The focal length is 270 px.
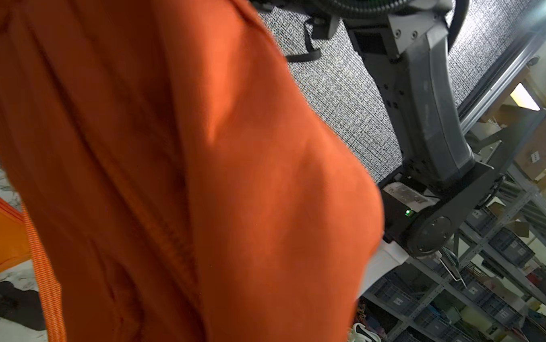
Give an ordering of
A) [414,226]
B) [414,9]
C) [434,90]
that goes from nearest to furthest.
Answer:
1. [414,9]
2. [434,90]
3. [414,226]

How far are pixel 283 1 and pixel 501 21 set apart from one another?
702 millimetres

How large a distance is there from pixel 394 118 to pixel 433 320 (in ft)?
8.886

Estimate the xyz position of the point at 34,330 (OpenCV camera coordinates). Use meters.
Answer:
(-0.289, 0.180, 0.294)

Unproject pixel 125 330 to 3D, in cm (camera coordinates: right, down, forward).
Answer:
(-4.2, 4.3, 7.2)

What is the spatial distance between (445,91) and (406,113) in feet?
0.138

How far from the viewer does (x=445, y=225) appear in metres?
0.353

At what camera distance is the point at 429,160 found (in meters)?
0.332

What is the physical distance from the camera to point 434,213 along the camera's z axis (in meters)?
0.340

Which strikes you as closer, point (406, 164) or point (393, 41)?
point (393, 41)

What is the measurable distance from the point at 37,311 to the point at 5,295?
3.9 centimetres

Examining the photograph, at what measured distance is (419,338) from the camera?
2.512 m

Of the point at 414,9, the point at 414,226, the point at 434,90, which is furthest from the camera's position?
the point at 414,226

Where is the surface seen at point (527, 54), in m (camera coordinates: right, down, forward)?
(0.568, -0.246, 0.673)

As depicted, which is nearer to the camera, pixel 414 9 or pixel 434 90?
pixel 414 9

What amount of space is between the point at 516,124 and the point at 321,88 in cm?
43.1

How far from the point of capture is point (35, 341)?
287 millimetres

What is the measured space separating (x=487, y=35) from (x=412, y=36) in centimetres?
57.9

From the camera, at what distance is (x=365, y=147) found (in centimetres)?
68.6

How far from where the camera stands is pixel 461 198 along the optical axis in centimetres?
34.5

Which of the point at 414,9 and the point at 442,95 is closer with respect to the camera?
the point at 414,9

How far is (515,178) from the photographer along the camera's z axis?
2.175 meters

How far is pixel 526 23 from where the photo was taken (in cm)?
67.9
